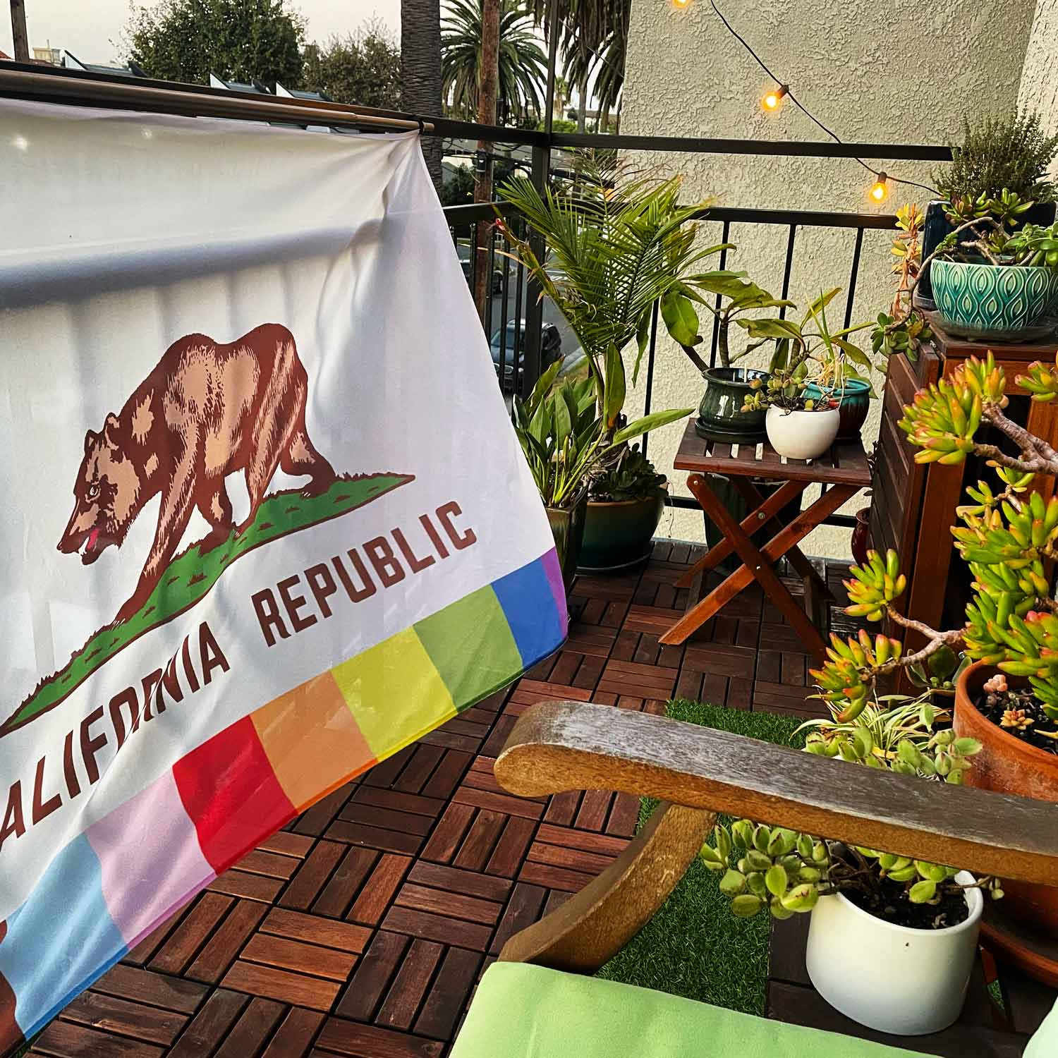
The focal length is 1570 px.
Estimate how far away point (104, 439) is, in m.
1.607
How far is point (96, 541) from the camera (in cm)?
160.8
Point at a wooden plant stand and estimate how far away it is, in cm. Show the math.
Position in the image: (764, 513)
Endpoints: (681, 642), (785, 458)
Size in the image = sqrt((785 - 681)^2 + (642 - 458)^2) = 211 px
Actual size ≈ 41.3 cm
Depth = focal length * actual size / size in the image = 1570 * 41.3 / 211 = 307.3 cm
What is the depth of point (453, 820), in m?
2.525
